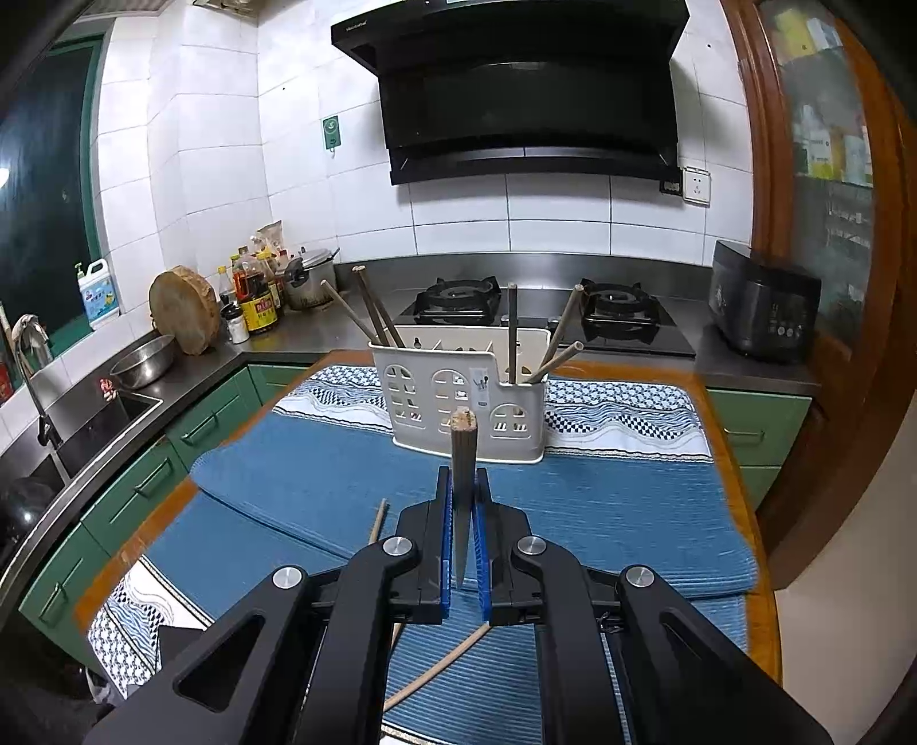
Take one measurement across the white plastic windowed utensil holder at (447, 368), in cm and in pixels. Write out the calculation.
Physical size ≈ 18.5 cm
Opposite edges: (383, 391), (544, 396)
Apparent size = √((544 - 383)² + (396 - 391)²) = 161 px
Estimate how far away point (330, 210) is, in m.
1.160
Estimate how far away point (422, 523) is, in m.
0.088
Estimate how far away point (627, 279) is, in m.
0.996
